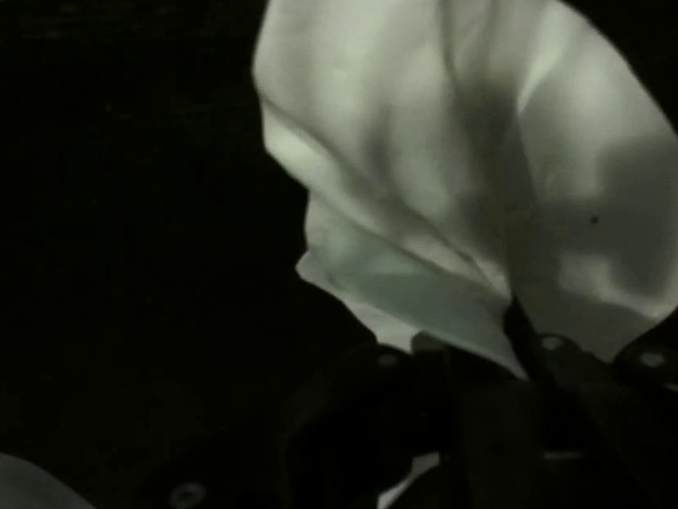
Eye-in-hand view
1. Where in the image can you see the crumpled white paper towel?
(x=401, y=127)
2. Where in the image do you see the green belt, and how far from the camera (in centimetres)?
no green belt in view
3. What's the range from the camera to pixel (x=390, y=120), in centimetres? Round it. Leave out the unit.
15
